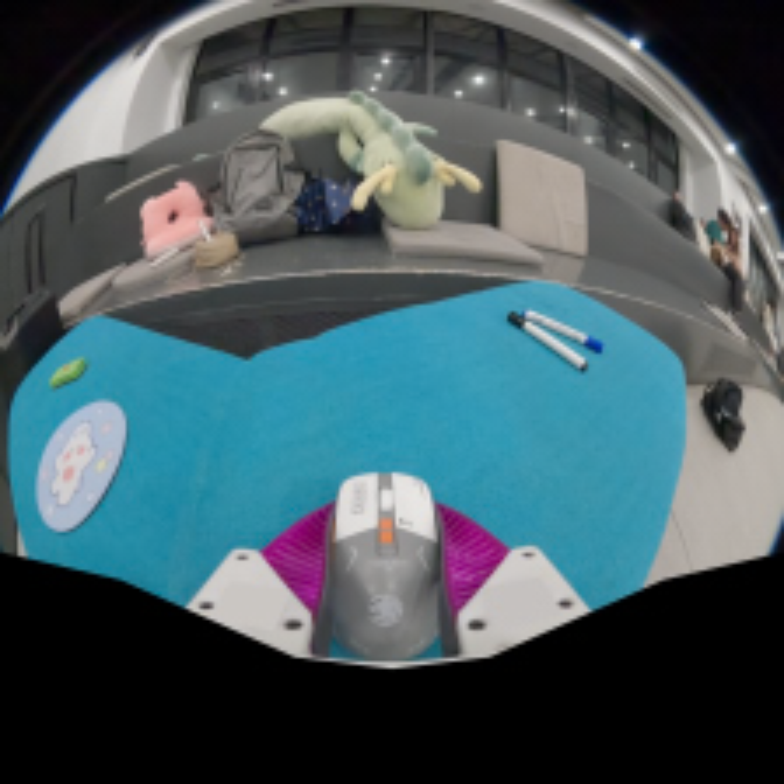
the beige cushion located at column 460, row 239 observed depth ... 31 in.
